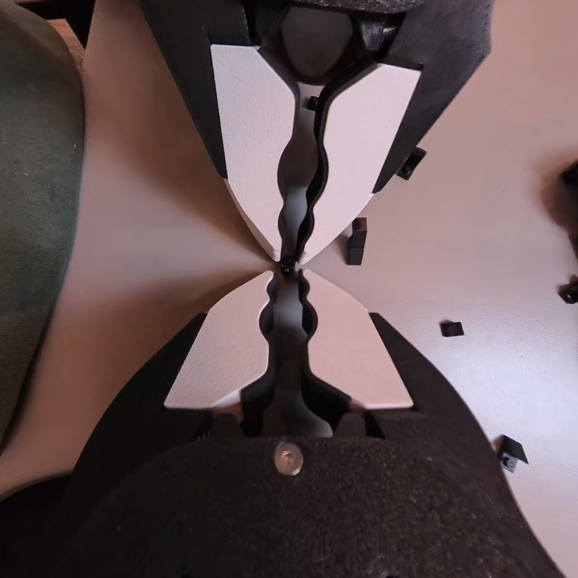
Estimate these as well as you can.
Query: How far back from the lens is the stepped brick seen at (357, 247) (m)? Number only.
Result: 0.142
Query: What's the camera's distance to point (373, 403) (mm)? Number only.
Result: 64
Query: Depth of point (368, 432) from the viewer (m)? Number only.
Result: 0.063
